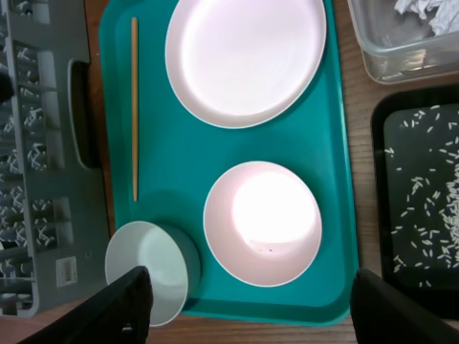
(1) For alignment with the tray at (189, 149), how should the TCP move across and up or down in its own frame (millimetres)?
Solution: Left 75 mm / down 62 mm
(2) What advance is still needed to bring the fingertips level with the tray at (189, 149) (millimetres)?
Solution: Approx. 283 mm
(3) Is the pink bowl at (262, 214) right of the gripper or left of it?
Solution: Right
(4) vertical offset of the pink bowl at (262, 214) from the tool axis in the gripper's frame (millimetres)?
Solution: Down 111 mm
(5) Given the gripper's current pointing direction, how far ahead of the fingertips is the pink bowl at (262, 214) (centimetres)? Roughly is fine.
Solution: Approx. 21 cm
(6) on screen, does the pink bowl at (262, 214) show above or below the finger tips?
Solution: Above
